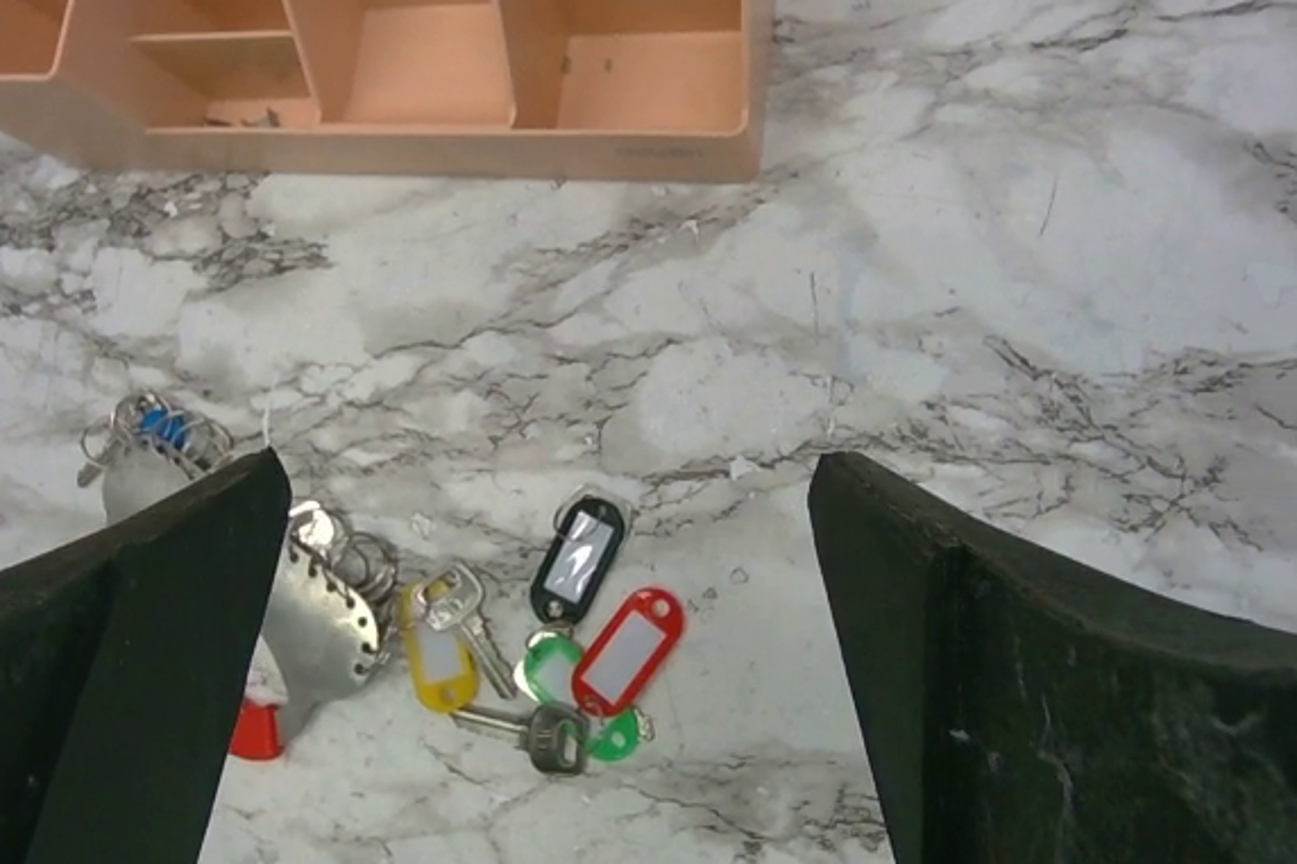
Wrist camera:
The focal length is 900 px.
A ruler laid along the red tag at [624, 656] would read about 0.049 m.
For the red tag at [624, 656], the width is 0.021 m.
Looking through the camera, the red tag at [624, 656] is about 0.307 m away.
